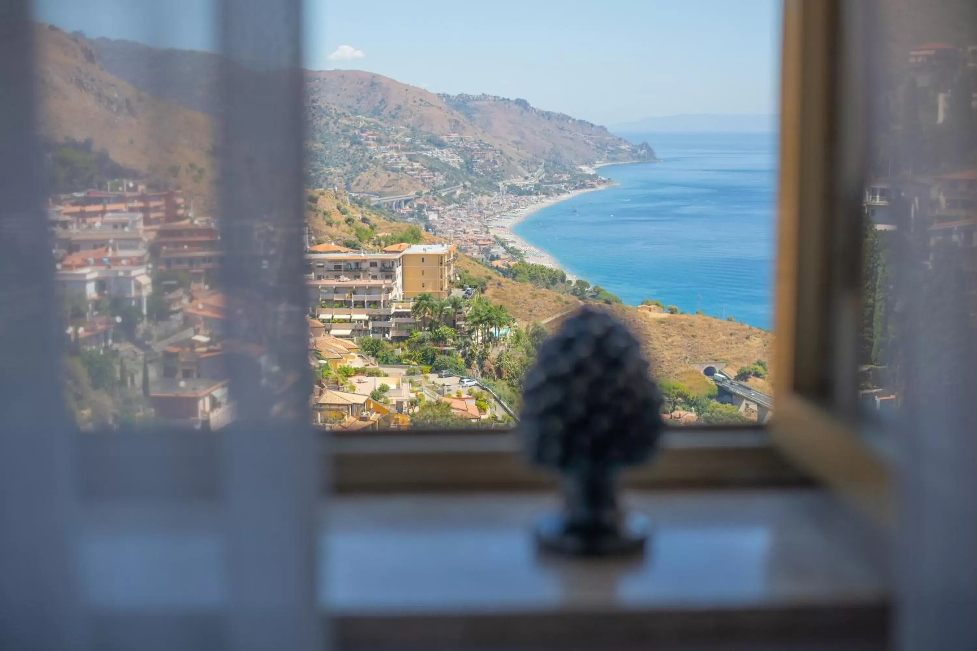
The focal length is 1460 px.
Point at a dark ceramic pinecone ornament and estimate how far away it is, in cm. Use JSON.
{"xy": [590, 429], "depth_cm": 147.4}
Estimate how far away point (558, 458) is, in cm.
147.8
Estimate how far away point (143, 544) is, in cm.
139.8
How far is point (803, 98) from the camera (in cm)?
167.1
